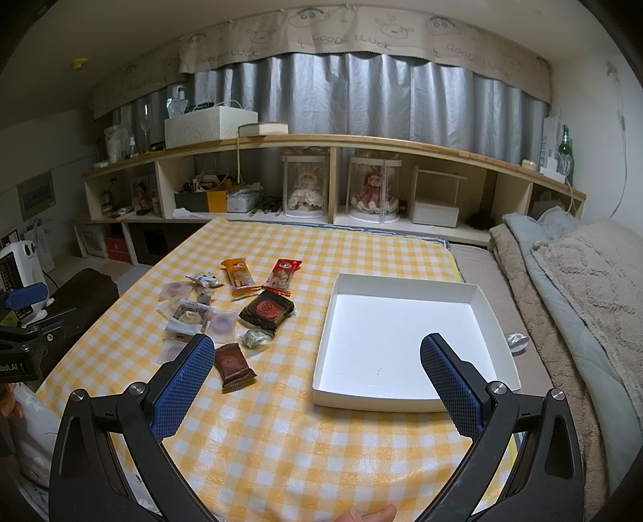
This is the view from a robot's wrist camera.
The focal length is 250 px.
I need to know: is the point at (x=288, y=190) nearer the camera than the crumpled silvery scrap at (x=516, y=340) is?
Nope.
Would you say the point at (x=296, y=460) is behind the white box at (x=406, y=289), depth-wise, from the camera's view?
Nope.
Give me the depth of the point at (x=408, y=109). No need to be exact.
84 cm.
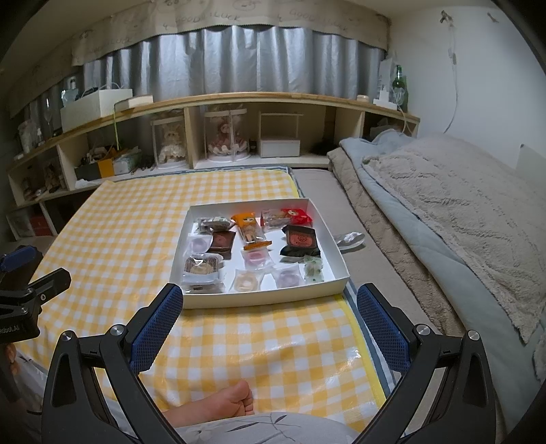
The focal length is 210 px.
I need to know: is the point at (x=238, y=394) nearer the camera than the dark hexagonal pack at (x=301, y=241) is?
Yep.
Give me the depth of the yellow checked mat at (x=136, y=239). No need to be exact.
45 cm.
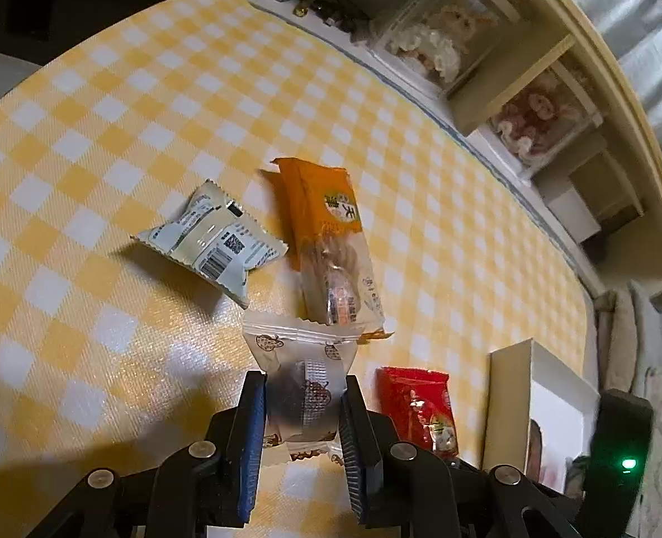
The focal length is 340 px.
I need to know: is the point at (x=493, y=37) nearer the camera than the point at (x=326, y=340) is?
Nope.
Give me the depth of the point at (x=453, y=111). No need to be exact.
45 cm.
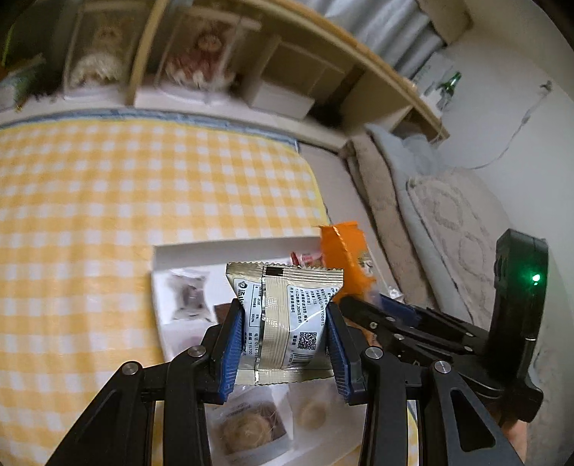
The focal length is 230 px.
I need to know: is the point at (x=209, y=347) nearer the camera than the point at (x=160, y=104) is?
Yep.
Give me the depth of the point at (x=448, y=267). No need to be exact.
40 cm.
